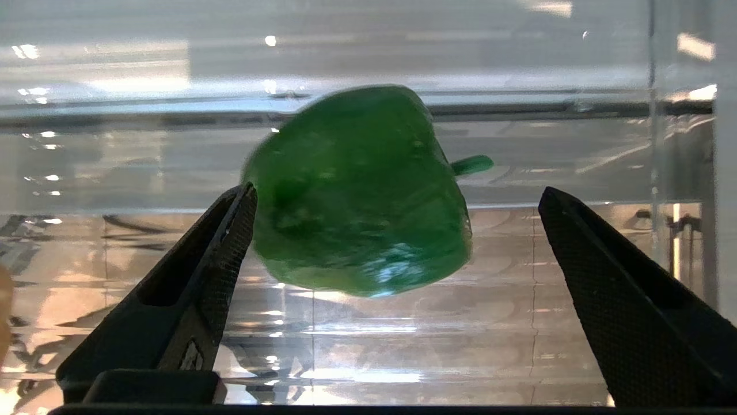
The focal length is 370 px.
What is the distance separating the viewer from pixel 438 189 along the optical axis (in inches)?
4.89

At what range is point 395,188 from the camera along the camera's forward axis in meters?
0.12

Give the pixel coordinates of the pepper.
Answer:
(357, 196)

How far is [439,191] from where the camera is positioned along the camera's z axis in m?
0.12
